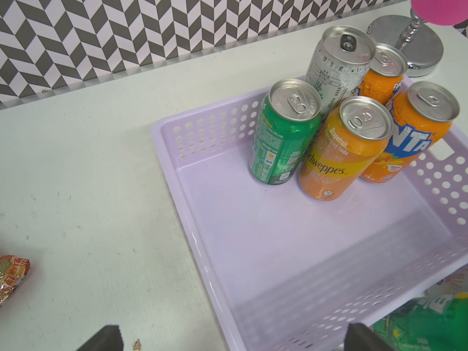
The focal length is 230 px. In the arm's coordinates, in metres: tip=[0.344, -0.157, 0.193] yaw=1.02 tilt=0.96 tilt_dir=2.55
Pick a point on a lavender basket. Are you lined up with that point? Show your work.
Lavender basket: at (305, 265)
Going straight down, the gripper lands at: (214, 330)
Error right in the image ≈ 0.110 m
Error up in the image ≈ 0.065 m
Image right, in the arm's axes = (cos(yaw), sin(yaw)) = (cos(1.02), sin(1.02)) = (0.523, 0.852)
Image up, in the arm's axes = (-sin(yaw), cos(yaw)) = (-0.852, 0.523)
Move = error right × image right + error up × image up = 0.110 × (0.523, 0.852) + 0.065 × (-0.852, 0.523) = (0.002, 0.128) m
Goal = tip + move = (0.344, -0.157) + (0.002, 0.128) = (0.346, -0.029) m
Distance to move = √(0.002² + 0.128²) = 0.128 m
Lined up (within 0.02 m)? 0.128 ≥ 0.02, so no
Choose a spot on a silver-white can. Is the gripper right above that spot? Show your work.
Silver-white can: at (345, 53)
Going straight down, the gripper lands at: (214, 330)
Error right in the image ≈ 0.122 m
Error up in the image ≈ 0.224 m
Image right, in the arm's axes = (cos(yaw), sin(yaw)) = (cos(1.02), sin(1.02)) = (0.523, 0.852)
Image up, in the arm's axes = (-sin(yaw), cos(yaw)) = (-0.852, 0.523)
Move = error right × image right + error up × image up = 0.122 × (0.523, 0.852) + 0.224 × (-0.852, 0.523) = (-0.127, 0.221) m
Goal = tip + move = (0.344, -0.157) + (-0.127, 0.221) = (0.217, 0.064) m
Distance to move = √((-0.127)² + 0.221²) = 0.255 m
Lined up (within 0.02 m)? 0.255 ≥ 0.02, so no
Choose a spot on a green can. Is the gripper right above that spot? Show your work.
Green can: at (289, 120)
Going straight down, the gripper lands at: (214, 330)
Error right in the image ≈ 0.071 m
Error up in the image ≈ 0.174 m
Image right, in the arm's axes = (cos(yaw), sin(yaw)) = (cos(1.02), sin(1.02)) = (0.523, 0.852)
Image up, in the arm's axes = (-sin(yaw), cos(yaw)) = (-0.852, 0.523)
Move = error right × image right + error up × image up = 0.071 × (0.523, 0.852) + 0.174 × (-0.852, 0.523) = (-0.111, 0.151) m
Goal = tip + move = (0.344, -0.157) + (-0.111, 0.151) = (0.233, -0.006) m
Distance to move = √((-0.111)² + 0.151²) = 0.187 m
Lined up (within 0.02 m)? 0.187 ≥ 0.02, so no
